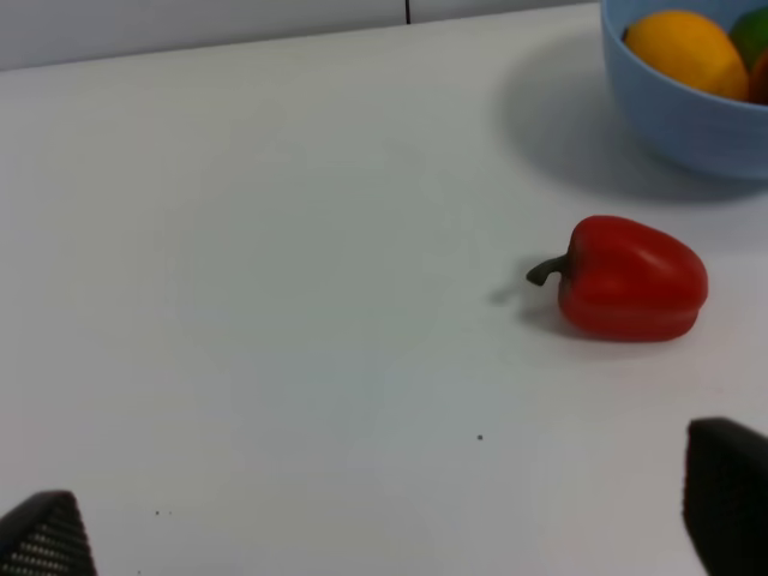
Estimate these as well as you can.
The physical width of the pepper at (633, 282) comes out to 8 cm.
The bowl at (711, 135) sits 46 cm from the camera.
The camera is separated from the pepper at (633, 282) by 42 cm.
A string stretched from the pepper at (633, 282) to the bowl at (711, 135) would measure 12 cm.
